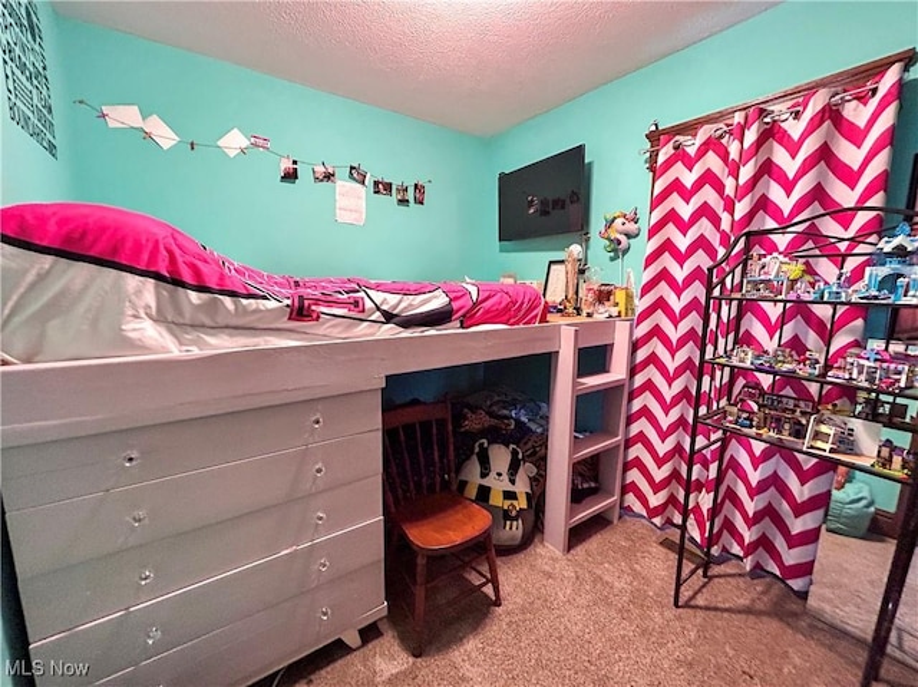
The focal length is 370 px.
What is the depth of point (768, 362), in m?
1.368
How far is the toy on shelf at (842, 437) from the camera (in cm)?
123.7
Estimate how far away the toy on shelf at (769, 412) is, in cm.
141.7
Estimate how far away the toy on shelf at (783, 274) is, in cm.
136.8
